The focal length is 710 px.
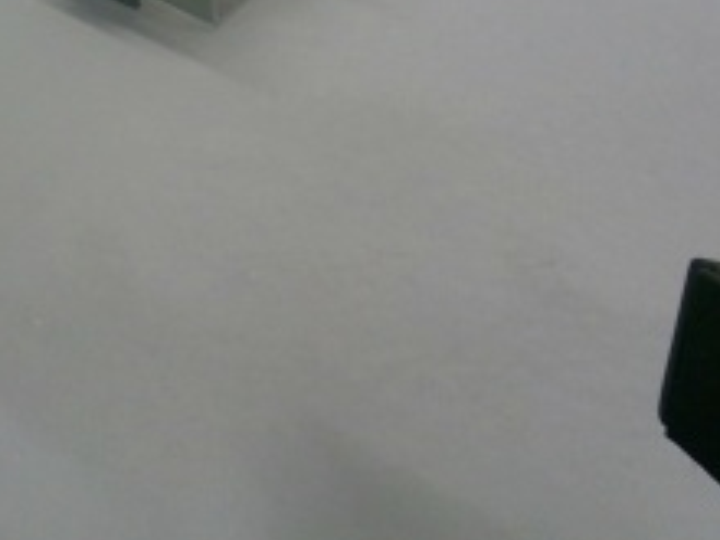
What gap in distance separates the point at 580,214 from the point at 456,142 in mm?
36

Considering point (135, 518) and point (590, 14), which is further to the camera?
point (590, 14)

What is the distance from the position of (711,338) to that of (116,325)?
0.121m

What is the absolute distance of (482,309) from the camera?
6.86 inches

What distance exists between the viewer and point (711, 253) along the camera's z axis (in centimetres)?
18.8

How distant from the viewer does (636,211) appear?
0.629ft

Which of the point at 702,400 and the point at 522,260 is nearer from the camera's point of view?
the point at 702,400

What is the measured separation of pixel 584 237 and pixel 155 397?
11.1 cm

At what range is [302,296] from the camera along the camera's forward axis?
17.1 cm

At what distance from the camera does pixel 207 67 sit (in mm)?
202

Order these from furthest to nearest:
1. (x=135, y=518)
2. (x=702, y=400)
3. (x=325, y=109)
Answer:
(x=325, y=109)
(x=135, y=518)
(x=702, y=400)

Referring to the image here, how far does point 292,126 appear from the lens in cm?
19.5

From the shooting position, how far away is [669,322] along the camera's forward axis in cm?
17.8

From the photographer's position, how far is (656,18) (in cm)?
22.5

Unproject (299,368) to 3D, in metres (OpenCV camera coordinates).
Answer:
(-0.014, 0.022, 0.162)

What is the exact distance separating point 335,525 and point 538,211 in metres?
0.093

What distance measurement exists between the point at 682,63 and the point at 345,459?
5.93 inches

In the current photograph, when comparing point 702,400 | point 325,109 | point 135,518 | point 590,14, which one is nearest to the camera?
point 702,400

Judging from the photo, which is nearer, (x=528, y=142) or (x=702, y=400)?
(x=702, y=400)

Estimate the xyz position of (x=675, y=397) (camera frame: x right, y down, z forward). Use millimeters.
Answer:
(40, 16, 99)

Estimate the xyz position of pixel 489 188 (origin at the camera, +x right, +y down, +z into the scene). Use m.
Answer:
(0.032, -0.021, 0.191)

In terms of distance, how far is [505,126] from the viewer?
20.1 cm

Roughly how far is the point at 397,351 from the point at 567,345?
0.127 ft
